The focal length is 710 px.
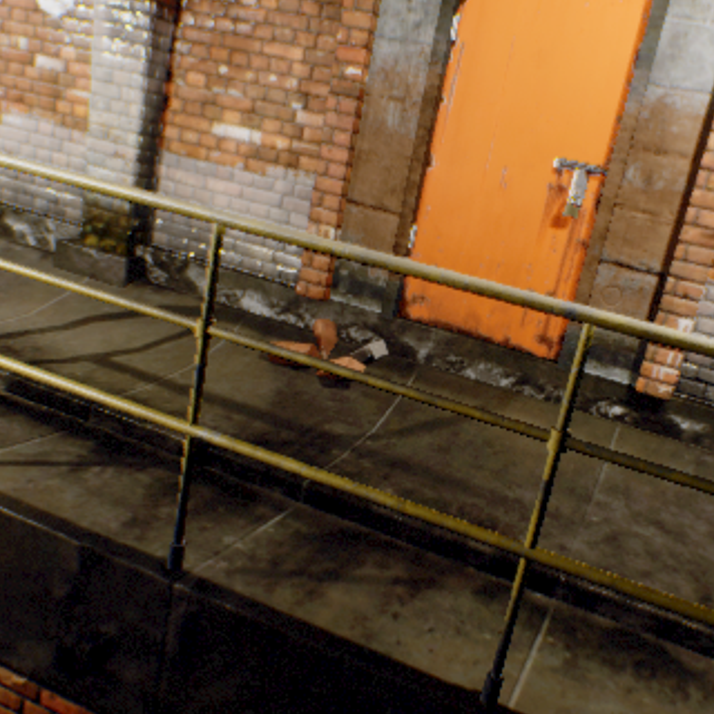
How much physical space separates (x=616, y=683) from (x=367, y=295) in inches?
112

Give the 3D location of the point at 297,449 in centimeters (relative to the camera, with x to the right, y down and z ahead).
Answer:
(-27, 48, 371)

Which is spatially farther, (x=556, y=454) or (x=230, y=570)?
(x=230, y=570)

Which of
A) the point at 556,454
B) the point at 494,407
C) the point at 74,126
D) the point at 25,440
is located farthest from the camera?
the point at 74,126

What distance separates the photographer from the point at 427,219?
4.39 m

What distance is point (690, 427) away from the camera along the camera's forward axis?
3.81m

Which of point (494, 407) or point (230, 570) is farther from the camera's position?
point (494, 407)

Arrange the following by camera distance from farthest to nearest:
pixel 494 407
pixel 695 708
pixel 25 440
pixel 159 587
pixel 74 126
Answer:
1. pixel 74 126
2. pixel 494 407
3. pixel 25 440
4. pixel 159 587
5. pixel 695 708

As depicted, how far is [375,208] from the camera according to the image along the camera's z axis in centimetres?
451

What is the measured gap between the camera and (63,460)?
137 inches

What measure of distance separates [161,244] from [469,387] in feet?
8.35

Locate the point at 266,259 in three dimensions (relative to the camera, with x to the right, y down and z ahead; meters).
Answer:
(-0.57, -0.65, 5.03)

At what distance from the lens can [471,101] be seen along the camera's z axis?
13.7ft

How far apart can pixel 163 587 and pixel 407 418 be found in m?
1.76

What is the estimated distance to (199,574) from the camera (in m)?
2.74

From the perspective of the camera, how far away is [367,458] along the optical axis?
146 inches

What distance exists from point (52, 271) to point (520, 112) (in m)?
3.45

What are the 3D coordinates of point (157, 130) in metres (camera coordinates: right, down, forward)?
(-1.32, -1.55, 5.24)

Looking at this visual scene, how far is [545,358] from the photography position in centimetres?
422

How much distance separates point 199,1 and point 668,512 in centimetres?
432

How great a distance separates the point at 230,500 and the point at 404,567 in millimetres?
872

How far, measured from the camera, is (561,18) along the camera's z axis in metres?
3.87
